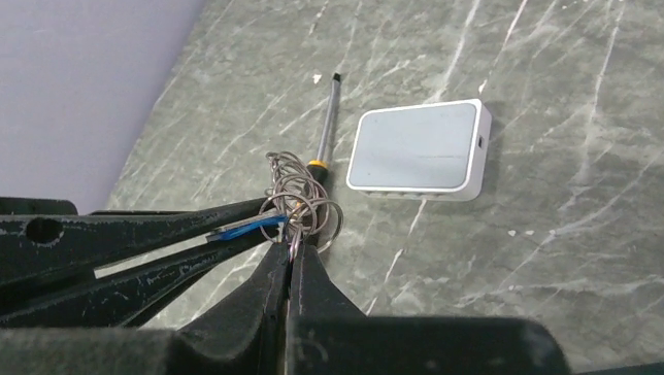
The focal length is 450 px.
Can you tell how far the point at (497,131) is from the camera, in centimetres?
32.7 cm

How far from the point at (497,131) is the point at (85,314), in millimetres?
288 mm

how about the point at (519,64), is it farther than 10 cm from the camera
Yes

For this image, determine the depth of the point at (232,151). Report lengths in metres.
0.517 m

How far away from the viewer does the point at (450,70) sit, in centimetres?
37.0 cm

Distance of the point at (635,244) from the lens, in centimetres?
25.5 cm

